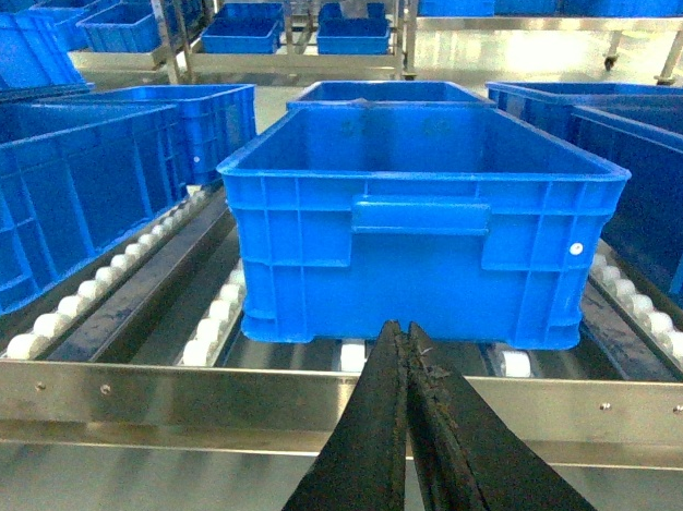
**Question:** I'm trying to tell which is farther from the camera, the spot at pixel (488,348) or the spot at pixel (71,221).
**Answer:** the spot at pixel (71,221)

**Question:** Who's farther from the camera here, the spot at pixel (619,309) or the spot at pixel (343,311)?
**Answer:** the spot at pixel (619,309)

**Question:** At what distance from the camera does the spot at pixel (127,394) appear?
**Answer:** ~36.9 cm

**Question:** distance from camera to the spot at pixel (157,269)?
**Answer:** ~50.5 cm

